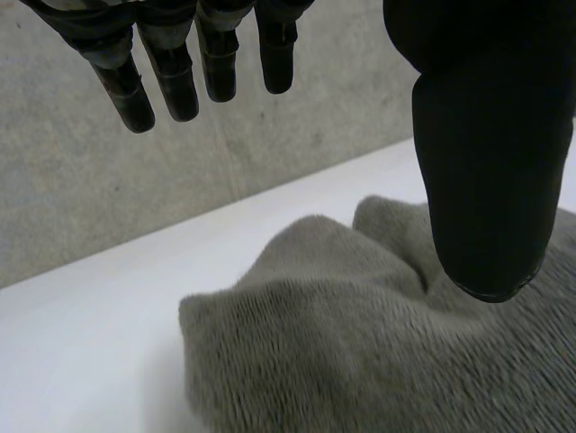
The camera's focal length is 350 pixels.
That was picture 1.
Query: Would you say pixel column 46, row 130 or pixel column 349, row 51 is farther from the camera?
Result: Pixel column 349, row 51
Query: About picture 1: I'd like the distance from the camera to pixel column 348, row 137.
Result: ~32.4 inches
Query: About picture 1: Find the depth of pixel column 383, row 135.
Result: ~34.0 inches
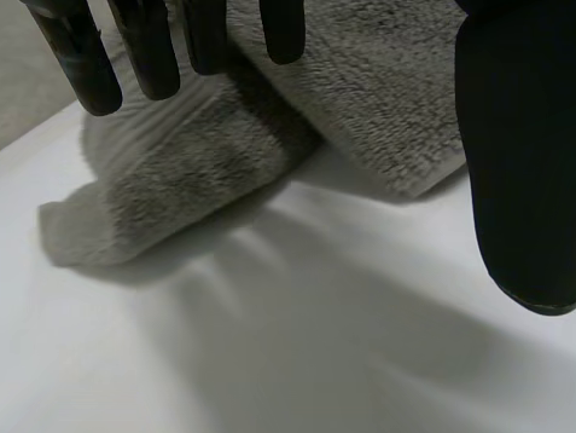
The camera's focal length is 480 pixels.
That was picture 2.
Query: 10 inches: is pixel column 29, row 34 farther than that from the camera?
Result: Yes
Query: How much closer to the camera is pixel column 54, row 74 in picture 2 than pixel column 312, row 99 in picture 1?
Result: 4.4 inches
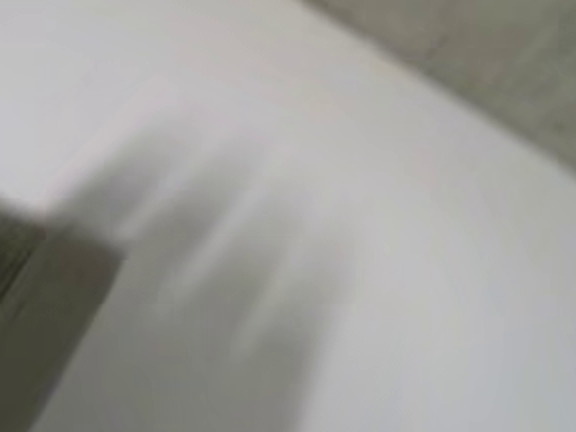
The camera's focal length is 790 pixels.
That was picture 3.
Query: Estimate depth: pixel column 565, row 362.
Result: ~13.3 inches
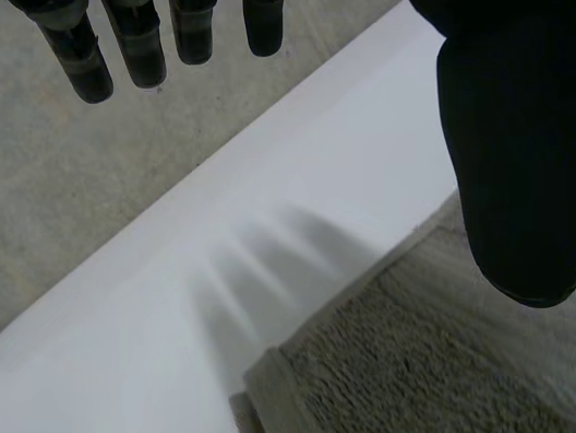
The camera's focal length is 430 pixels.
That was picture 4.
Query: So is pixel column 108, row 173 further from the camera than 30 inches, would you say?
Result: No
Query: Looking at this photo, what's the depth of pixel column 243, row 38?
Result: ~20.9 inches
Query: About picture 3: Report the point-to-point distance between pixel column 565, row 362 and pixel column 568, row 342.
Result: ~0.7 inches
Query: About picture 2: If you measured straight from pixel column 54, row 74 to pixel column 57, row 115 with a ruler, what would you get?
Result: ~2.3 inches
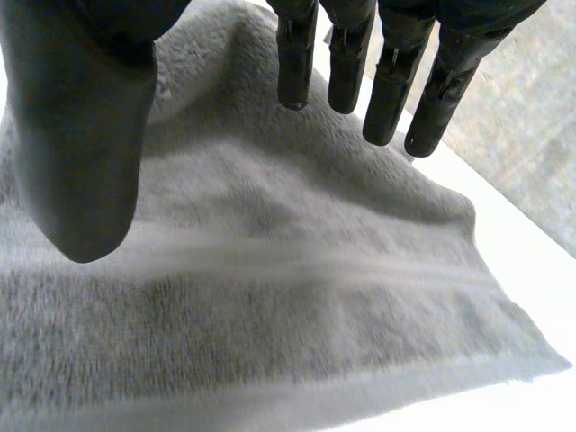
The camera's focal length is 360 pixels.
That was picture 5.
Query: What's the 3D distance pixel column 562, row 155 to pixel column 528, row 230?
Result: ~5.5 inches
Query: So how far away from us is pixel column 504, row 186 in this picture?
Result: ~26.0 inches
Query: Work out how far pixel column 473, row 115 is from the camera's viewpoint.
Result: ~27.3 inches
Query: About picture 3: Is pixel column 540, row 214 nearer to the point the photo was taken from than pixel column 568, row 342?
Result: No
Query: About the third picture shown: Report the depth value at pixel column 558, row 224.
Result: ~18.2 inches
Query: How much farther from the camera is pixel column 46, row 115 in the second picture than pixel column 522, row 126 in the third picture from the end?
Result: 3.8 inches
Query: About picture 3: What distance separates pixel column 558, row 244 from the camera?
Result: ~17.2 inches
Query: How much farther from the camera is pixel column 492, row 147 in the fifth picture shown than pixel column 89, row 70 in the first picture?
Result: 3.5 inches
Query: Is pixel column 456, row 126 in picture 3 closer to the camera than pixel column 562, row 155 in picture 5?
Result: Yes
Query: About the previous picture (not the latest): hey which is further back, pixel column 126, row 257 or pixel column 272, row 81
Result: Pixel column 272, row 81
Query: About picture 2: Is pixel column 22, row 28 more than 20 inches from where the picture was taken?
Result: Yes
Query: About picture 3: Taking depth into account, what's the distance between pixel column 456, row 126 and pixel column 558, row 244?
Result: ~4.2 inches
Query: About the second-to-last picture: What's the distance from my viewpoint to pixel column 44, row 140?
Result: ~18.6 inches
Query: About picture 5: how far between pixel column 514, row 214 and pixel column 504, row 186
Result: ~2.8 inches
